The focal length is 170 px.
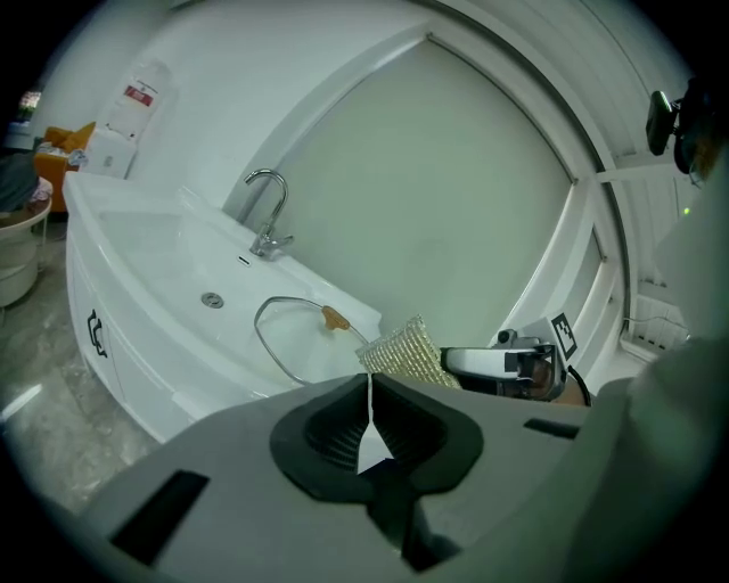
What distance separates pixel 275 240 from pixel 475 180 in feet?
3.337

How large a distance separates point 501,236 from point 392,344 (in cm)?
107.6

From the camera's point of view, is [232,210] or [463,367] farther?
[232,210]

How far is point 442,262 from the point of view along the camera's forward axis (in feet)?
2.670

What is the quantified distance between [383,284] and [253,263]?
544 mm

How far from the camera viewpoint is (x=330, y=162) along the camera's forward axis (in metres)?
0.668

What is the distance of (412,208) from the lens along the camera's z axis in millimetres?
748

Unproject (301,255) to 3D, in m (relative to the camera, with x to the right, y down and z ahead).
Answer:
(-0.288, -0.154, 0.735)

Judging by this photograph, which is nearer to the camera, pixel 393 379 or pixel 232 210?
pixel 393 379

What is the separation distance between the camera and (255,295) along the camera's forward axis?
0.497 meters

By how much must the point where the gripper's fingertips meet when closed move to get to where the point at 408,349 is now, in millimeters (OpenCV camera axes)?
(34, 4, 51)

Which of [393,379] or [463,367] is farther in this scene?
[463,367]

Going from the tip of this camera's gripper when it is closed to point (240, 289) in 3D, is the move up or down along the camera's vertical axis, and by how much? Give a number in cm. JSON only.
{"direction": "up", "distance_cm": 5.4}

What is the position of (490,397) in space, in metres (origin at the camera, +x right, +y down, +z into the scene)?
(0.056, 0.049, 0.060)

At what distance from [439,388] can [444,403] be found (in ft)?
0.049

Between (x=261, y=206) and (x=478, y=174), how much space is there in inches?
44.55

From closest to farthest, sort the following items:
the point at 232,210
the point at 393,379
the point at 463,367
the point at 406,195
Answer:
the point at 393,379
the point at 463,367
the point at 232,210
the point at 406,195

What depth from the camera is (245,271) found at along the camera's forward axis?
482 millimetres

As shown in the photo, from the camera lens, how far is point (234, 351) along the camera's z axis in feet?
1.107

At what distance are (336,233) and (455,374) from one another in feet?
2.331

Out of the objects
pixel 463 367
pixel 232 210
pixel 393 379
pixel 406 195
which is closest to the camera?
pixel 393 379

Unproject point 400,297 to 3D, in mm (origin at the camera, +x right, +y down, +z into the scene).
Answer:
(169, 38, 826)

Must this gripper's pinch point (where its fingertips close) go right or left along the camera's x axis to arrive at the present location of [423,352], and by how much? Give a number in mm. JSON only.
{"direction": "right", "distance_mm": 47}

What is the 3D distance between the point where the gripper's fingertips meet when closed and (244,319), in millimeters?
488

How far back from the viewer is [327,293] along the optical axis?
62.3cm

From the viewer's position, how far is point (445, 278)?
0.833m

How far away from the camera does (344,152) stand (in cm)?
66.3
